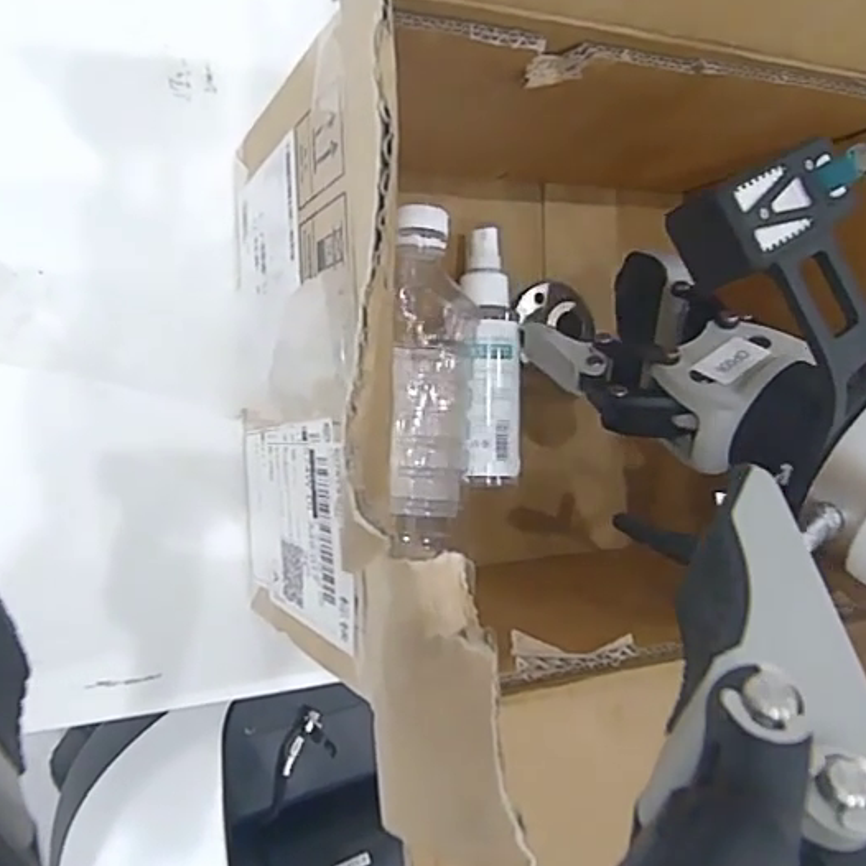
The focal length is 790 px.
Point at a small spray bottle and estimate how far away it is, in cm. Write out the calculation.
Position in the image: (494, 344)
Edge pixels: (488, 226), (495, 484)
Apparent span = sqrt((495 - 488)^2 + (484 - 226)^2) = 258 px
Physical span ≈ 13.7 cm
Distance from the camera = focal length * physical span / apparent span = 790 * 13.7 / 258 = 41.9 cm
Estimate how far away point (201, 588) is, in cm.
39.9
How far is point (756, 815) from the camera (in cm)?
7.1
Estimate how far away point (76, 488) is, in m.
0.377
